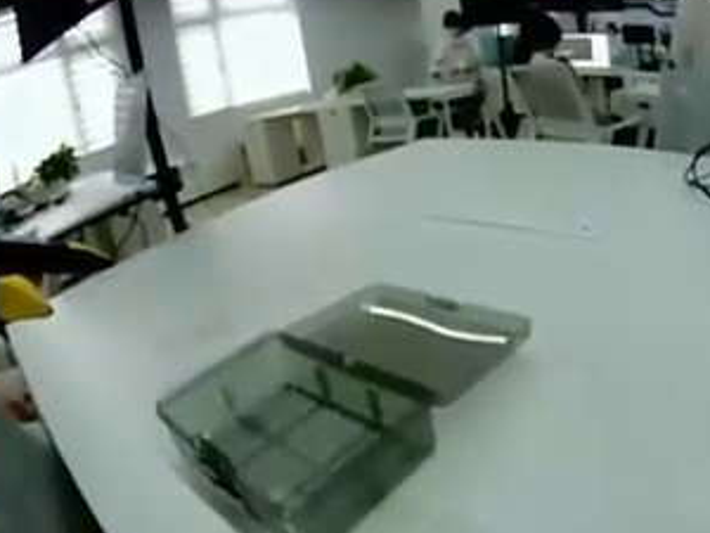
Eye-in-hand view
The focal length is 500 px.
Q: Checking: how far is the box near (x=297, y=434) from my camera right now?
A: Approx. 338 millimeters
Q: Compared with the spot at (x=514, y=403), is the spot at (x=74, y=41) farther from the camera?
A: Yes
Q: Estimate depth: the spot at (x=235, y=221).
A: Approx. 954 millimeters
